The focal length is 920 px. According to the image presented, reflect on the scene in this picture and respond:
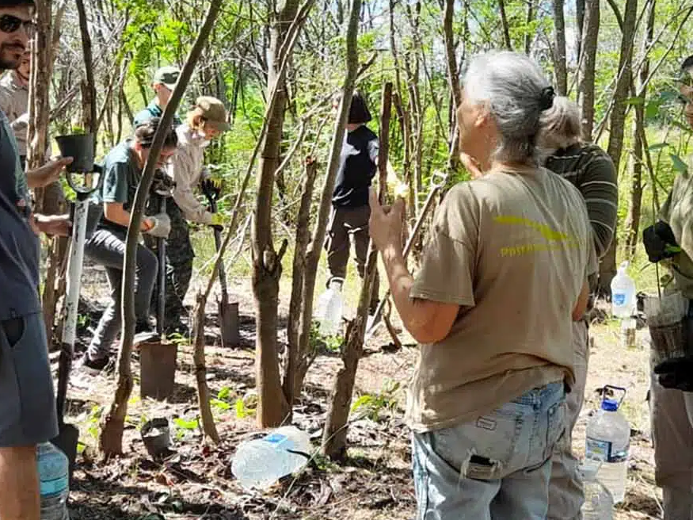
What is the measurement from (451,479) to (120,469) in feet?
6.72

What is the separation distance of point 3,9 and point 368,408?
2.56 meters

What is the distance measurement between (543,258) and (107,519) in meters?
2.05

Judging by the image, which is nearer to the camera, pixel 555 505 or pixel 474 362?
pixel 474 362

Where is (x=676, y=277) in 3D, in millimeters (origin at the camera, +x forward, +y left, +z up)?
(2694, -999, -55)

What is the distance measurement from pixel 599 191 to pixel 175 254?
13.5 feet

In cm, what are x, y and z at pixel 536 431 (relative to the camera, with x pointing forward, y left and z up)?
(209, -44, -40)

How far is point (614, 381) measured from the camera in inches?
219

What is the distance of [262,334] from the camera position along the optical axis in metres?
3.94

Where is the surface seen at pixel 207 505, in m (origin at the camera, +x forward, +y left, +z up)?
(3.51, 0.50, -0.90)

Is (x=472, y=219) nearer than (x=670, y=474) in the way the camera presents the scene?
Yes

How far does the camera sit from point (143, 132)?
518 centimetres

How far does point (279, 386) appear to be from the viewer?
13.3 ft

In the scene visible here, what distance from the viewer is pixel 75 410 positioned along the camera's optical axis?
15.2ft

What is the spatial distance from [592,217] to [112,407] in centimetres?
204

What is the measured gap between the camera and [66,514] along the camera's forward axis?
3140 mm

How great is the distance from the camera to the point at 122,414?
380 centimetres

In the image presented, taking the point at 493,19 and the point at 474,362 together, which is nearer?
the point at 474,362

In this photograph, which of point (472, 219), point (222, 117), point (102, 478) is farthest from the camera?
point (222, 117)

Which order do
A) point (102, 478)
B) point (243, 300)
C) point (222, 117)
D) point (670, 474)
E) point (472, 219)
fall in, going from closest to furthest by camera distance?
point (472, 219)
point (670, 474)
point (102, 478)
point (222, 117)
point (243, 300)

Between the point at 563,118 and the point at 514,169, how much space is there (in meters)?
0.65

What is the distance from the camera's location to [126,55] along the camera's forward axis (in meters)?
5.04

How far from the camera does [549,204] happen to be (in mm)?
2108
